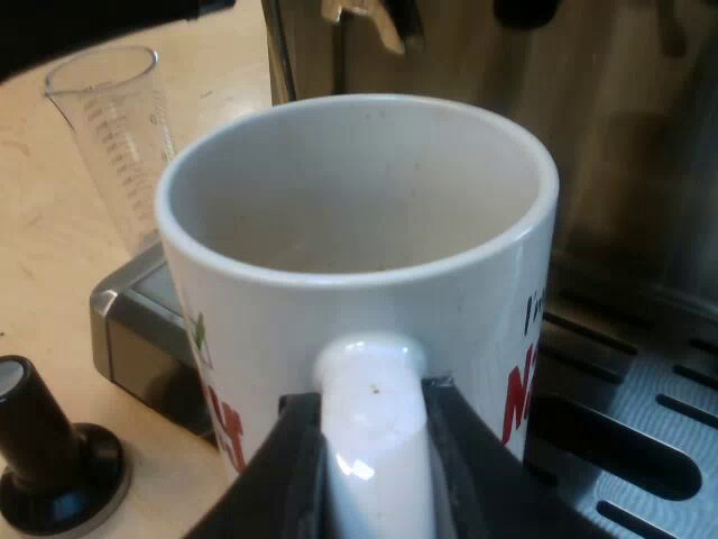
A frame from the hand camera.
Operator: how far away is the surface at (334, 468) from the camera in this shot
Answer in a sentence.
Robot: From the viewpoint of this photo, the surface at (334, 468) is 0.093 m away.
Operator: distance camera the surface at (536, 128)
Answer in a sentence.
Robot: In camera coordinates, the surface at (536, 128) has a depth of 0.256 m.
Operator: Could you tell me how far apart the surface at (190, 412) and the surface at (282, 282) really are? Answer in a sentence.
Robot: The surface at (190, 412) and the surface at (282, 282) sit about 0.190 m from each other.
